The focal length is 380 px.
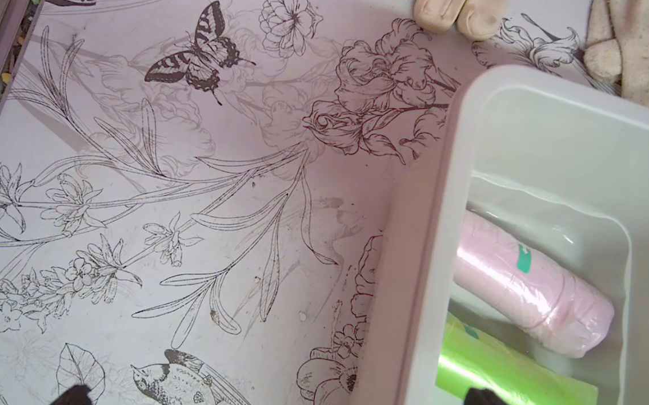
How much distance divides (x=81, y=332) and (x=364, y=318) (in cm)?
21.1

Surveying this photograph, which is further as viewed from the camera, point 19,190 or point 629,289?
point 629,289

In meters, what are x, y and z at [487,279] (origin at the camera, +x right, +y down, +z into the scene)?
(0.114, 0.051, 0.291)

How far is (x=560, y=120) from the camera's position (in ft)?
0.712

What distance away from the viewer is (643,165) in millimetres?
239

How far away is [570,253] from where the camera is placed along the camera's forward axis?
0.335 m

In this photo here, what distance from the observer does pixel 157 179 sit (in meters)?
0.290

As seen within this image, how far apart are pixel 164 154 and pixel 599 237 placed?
0.341 metres

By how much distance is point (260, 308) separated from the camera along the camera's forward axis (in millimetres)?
292

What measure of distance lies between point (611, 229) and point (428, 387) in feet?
0.748

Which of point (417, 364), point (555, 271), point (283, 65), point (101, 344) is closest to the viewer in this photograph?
point (417, 364)

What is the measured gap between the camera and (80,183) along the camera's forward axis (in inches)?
10.95

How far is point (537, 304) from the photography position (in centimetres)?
29.1

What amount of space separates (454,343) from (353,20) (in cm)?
25.8

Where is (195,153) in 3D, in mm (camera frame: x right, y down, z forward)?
(-106, -37, 299)

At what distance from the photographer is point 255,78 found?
1.042ft

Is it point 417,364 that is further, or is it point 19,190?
point 19,190

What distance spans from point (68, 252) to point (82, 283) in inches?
0.96

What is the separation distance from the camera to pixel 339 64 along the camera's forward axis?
1.098 feet

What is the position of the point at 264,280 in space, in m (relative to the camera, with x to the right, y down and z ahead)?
(-0.049, 0.057, 0.296)

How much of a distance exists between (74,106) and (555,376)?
401 millimetres

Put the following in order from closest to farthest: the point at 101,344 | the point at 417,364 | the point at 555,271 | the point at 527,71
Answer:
1. the point at 417,364
2. the point at 527,71
3. the point at 101,344
4. the point at 555,271

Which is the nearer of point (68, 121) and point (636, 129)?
point (636, 129)
